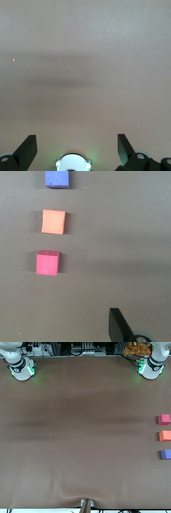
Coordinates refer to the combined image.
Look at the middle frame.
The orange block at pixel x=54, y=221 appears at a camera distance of fifty-one centimetres.
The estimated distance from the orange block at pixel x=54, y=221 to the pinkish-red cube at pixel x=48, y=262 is twelve centimetres.
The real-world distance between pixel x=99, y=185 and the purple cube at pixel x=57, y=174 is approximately thirteen centimetres.
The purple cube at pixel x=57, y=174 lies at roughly forty-eight centimetres from the camera.
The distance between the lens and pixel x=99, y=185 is fifty-five centimetres.
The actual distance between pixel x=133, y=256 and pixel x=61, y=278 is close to twenty-four centimetres.
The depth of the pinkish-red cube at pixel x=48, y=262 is fifty-four centimetres.
